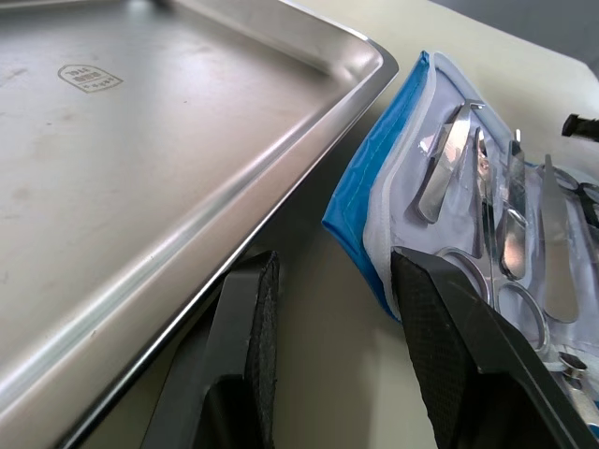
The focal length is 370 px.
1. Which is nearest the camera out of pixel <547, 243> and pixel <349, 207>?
pixel <349, 207>
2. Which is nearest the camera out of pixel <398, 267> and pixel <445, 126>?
pixel <398, 267>
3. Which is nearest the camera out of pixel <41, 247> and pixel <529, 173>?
pixel <41, 247>
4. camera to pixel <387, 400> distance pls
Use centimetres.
about 10 centimetres
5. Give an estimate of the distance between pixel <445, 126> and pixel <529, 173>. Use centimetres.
about 6 centimetres
